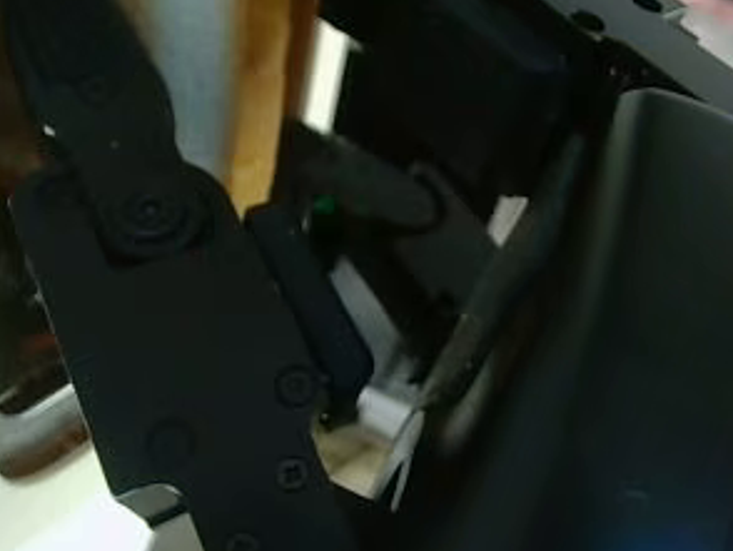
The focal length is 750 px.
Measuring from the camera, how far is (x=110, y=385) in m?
0.07

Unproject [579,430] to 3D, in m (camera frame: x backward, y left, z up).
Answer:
(-0.058, -0.017, -0.012)

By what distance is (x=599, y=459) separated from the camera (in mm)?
57

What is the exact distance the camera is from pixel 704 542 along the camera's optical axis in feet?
0.18

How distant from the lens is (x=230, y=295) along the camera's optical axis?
0.249ft

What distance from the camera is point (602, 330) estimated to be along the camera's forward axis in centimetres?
6.1

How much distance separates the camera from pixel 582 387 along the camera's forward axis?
0.195 feet

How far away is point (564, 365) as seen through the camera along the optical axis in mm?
61

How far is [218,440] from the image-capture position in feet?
0.23

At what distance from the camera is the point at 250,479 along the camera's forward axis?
2.76 inches
